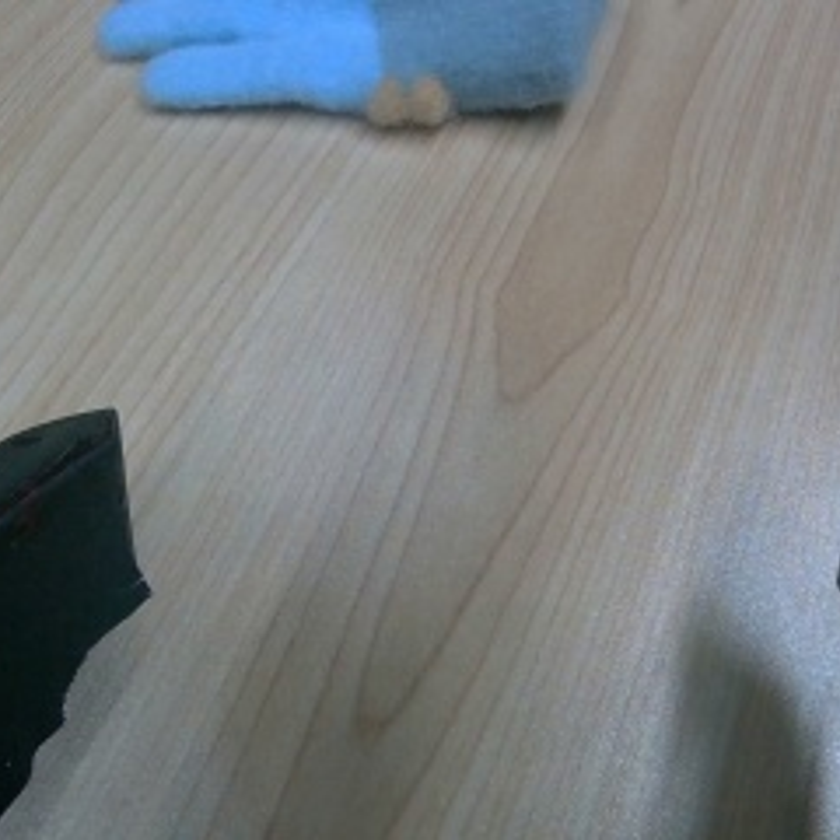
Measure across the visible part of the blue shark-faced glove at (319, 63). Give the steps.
Actual size ≈ 10.2 cm
Endpoints: (148, 63), (582, 63)
Apparent size = 582 - 148 = 434 px
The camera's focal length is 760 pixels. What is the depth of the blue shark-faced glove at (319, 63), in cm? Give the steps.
Depth = focal length · actual size / apparent size = 760 · 10.2 / 434 = 17.9 cm
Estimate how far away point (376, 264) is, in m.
0.152
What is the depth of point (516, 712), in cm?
10.5
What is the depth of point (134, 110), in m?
0.184
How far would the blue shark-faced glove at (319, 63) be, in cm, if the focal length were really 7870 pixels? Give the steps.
Depth = focal length · actual size / apparent size = 7870 · 10.2 / 434 = 185.0 cm
